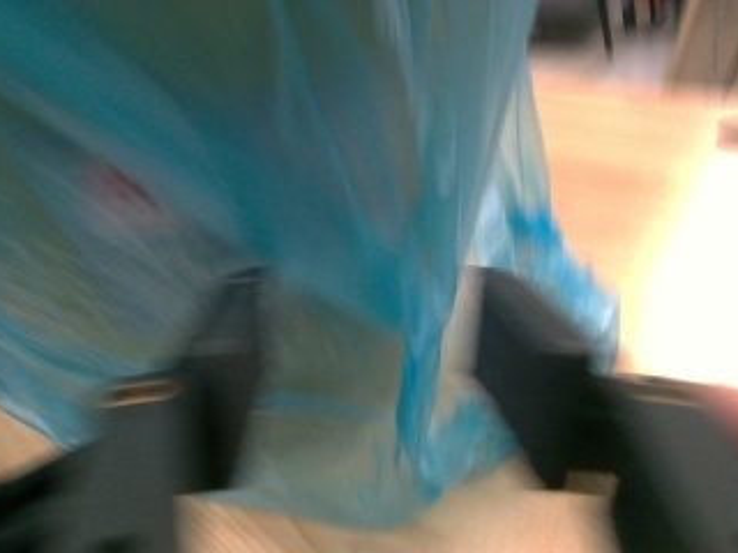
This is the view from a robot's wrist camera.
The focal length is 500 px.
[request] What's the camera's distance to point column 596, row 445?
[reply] Point column 596, row 445 sits about 2.8 in away.
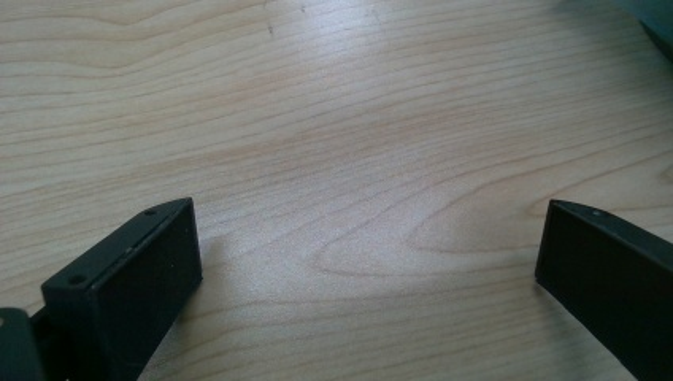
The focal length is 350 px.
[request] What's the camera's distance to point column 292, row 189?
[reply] Point column 292, row 189 sits about 4.3 in away.
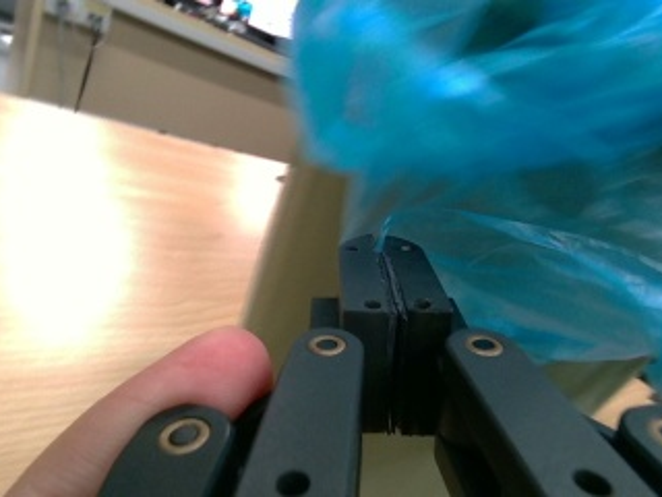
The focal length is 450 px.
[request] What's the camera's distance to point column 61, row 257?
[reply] Point column 61, row 257 sits about 10.5 in away.
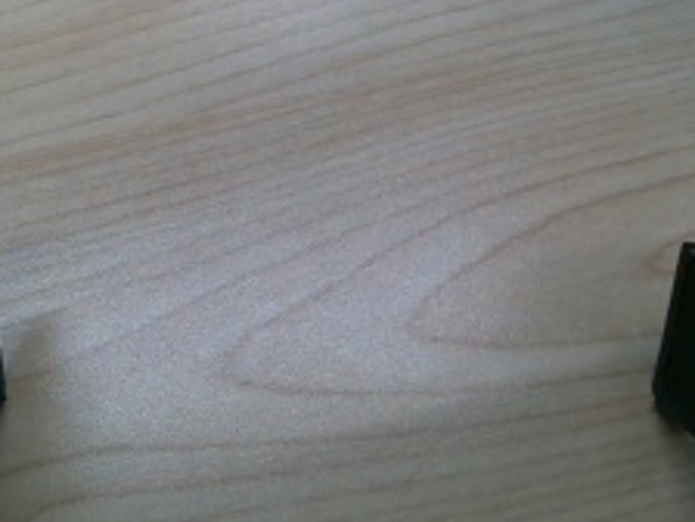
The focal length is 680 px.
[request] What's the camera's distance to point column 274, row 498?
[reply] Point column 274, row 498 sits about 3.6 in away.
